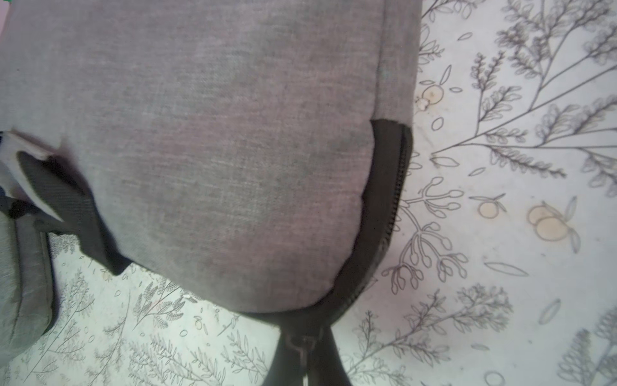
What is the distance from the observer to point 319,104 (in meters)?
0.084

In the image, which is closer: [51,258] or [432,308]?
[432,308]

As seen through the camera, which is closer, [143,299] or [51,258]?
[143,299]

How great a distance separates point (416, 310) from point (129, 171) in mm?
147

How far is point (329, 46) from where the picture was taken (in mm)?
87

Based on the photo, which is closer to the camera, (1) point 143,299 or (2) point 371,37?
(2) point 371,37

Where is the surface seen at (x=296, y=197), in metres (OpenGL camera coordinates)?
(-0.003, -0.002, -0.082)

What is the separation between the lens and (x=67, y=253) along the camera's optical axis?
9.13 inches

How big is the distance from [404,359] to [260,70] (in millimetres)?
139

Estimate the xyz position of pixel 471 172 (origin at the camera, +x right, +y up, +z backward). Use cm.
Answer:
(7.7, 0.8, -10.0)

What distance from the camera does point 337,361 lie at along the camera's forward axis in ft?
0.209

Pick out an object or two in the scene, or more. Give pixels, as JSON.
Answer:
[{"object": "zipper", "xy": [390, 207]}]

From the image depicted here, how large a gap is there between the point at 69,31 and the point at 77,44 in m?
0.016

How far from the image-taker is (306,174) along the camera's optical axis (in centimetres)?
8.2

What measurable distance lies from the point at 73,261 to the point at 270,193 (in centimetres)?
28.0

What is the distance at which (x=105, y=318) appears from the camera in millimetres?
197

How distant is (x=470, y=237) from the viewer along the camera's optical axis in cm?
9.8

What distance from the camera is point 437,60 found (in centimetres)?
10.9
